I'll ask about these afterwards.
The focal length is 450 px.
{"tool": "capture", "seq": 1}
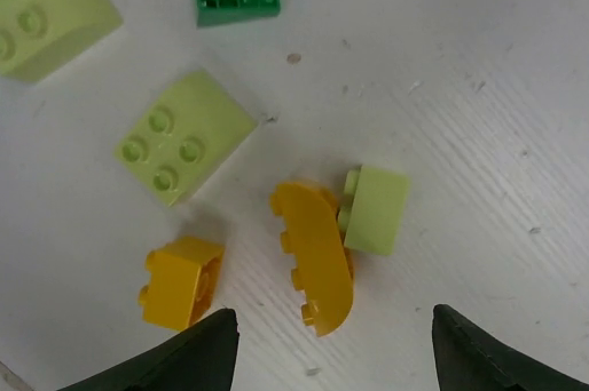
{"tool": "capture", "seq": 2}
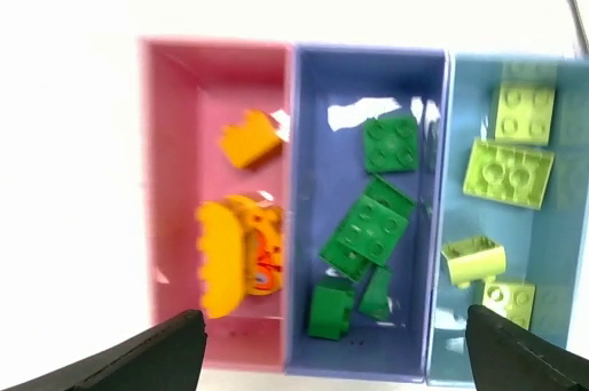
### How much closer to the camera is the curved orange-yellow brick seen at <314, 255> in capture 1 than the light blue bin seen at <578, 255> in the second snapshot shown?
2 inches

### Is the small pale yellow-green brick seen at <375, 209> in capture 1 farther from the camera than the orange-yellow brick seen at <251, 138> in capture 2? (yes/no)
No

